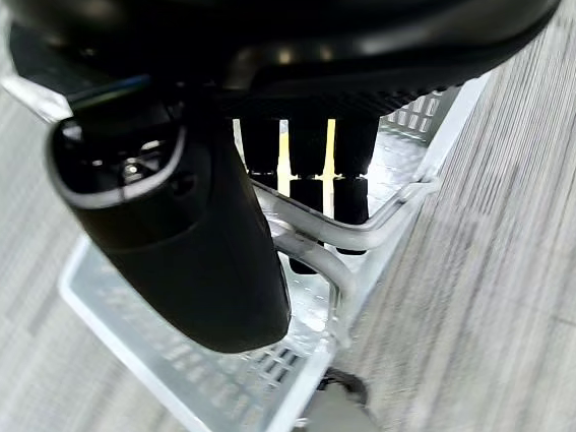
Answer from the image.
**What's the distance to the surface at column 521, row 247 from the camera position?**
Its depth is about 569 mm.

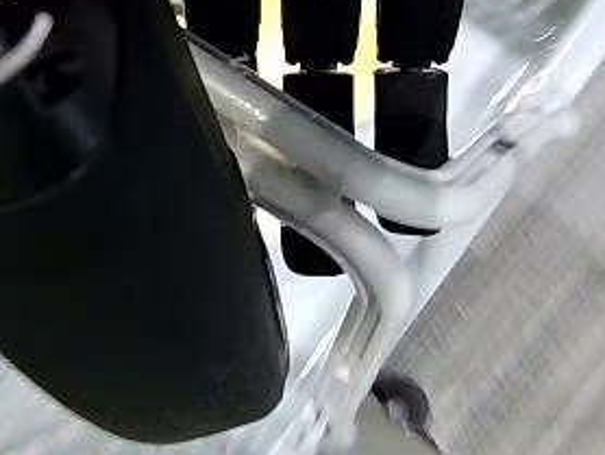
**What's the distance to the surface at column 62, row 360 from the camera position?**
Its depth is about 85 mm.

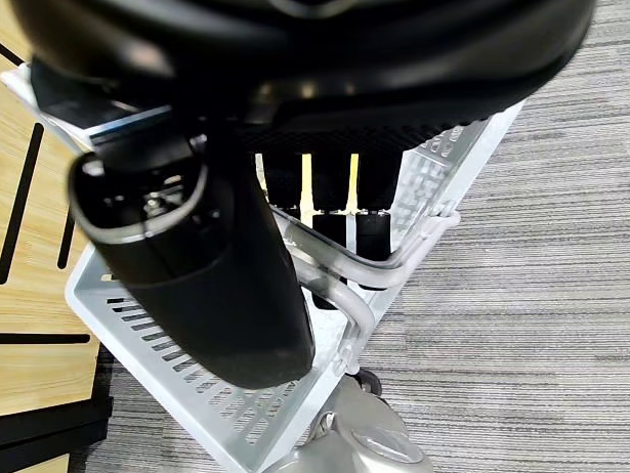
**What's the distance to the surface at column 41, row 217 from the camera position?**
Its depth is about 538 mm.

